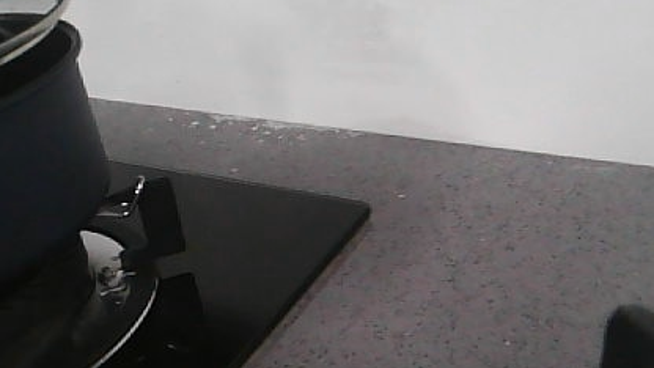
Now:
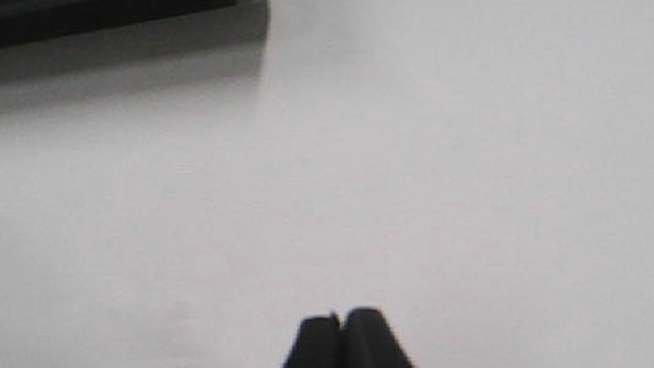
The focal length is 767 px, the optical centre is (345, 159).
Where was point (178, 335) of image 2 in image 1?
[379, 40]
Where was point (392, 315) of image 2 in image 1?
[625, 42]
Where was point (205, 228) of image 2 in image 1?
out of view
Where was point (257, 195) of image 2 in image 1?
out of view
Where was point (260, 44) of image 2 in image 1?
out of view
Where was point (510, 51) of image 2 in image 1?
out of view
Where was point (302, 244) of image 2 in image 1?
out of view
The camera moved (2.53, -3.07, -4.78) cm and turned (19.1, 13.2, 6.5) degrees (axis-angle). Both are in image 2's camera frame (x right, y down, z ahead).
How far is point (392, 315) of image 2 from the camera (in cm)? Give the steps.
In image 1: (625, 42)
Lens distortion: small
Without the rotation = (625, 42) rotated by (-19.1, -13.2, -6.5) degrees = (436, 280)
Shift in x = 436 - 392 = 44 px
Pixels from centre = 436 - 345 = 91 px
Depth = (focal length * move right - pixels from centre * move ahead) / shift = (767 * 2.53 - 91 * (-4.78)) / 44 = (1940.51 - (-434.98)) / 44 = 2375.49 / 44 = 54.0 cm
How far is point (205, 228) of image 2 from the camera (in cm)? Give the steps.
In image 1: out of view, so can't triangulate
Depth by eye ≈ 56.9 cm
